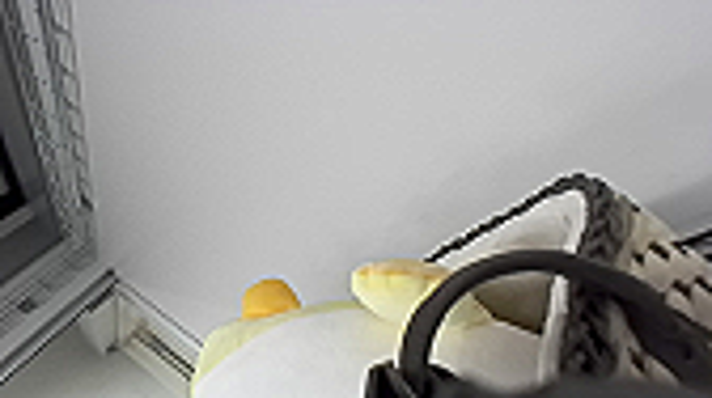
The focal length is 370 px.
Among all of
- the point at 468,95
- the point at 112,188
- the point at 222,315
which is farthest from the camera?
the point at 222,315

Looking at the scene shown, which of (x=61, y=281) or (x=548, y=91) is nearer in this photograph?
(x=548, y=91)

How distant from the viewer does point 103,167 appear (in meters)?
0.842

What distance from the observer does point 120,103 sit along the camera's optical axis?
2.089ft

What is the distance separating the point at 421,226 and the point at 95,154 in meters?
0.753

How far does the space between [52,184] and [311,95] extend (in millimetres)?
935

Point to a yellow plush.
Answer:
[319, 353]

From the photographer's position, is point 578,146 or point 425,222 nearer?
point 578,146

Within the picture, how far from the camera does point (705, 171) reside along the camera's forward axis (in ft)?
0.912

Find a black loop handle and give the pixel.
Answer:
(514, 264)

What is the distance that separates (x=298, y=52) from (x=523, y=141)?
0.781ft

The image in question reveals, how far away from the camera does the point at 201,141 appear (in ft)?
1.931

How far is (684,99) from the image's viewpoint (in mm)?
266

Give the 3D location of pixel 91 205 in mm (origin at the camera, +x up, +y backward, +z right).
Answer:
(-9, -1048, -724)

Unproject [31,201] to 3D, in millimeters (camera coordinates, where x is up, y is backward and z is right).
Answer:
(4, -1180, -1008)

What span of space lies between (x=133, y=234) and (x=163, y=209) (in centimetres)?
28.6

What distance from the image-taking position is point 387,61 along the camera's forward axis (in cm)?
34.3

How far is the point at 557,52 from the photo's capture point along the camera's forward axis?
28.5 centimetres

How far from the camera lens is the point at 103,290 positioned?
1.344 meters
